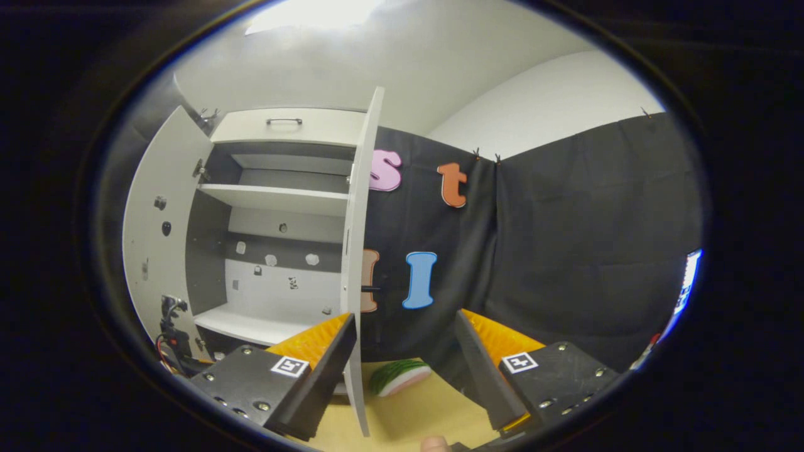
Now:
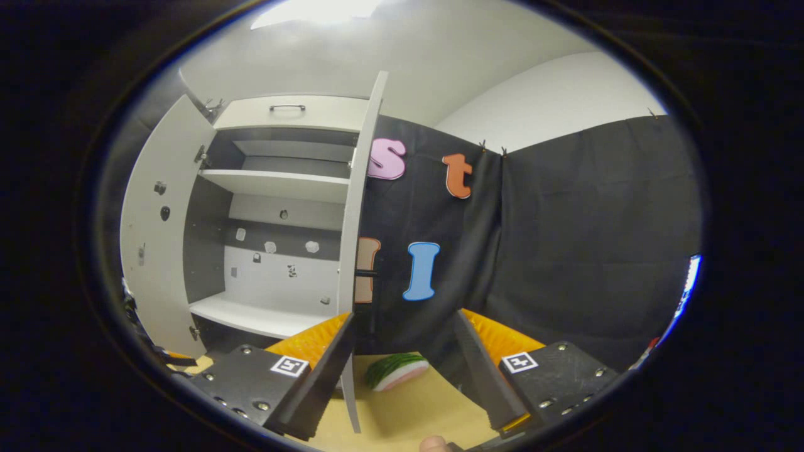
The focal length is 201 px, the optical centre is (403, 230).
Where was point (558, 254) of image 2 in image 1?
[553, 259]
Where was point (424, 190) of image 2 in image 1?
[420, 200]
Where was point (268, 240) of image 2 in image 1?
[268, 253]
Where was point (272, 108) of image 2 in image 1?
[269, 121]
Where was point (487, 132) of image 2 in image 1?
[480, 139]
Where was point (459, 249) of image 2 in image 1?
[456, 257]
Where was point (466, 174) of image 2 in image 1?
[461, 183]
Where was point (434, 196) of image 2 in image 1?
[431, 206]
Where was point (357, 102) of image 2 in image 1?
[353, 115]
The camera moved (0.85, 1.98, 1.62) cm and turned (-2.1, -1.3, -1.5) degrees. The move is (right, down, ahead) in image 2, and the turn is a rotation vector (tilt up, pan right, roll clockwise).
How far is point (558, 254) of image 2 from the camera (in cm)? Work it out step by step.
In image 1: (553, 259)
Lens distortion: too large to triangulate
Depth ≈ 70.1 cm
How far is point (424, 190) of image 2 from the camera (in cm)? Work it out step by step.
In image 1: (420, 200)
Lens distortion: small
With the camera's turn undone = (420, 200) rotated by (2.1, 1.3, 1.5) degrees = (426, 193)
Shift in y = 193 − 190 = 3 px, too small to triangulate
Depth ≈ 93.1 cm
